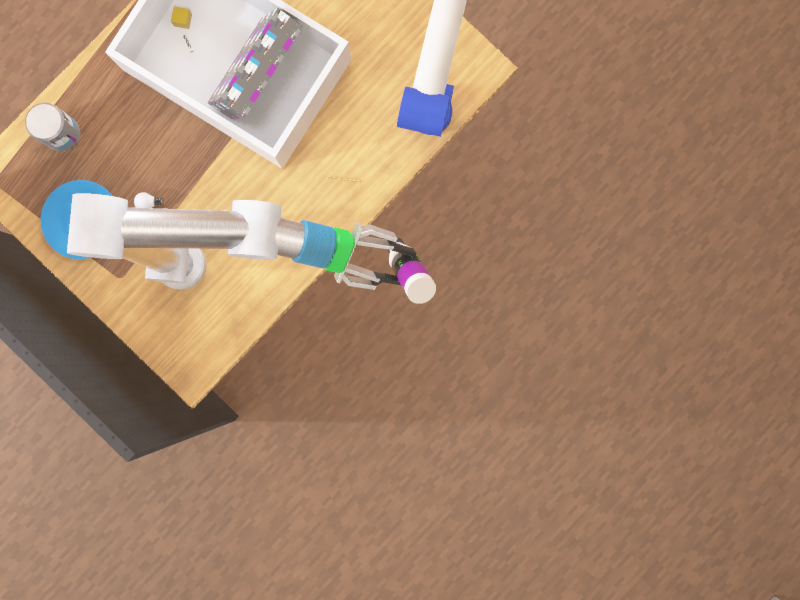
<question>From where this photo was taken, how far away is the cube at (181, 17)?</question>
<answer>2.04 meters</answer>
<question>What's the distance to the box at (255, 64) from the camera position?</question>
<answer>1.90 meters</answer>
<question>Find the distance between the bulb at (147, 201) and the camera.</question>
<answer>2.02 meters</answer>
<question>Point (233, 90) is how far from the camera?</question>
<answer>1.89 meters</answer>
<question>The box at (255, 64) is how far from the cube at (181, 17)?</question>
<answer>0.25 meters</answer>
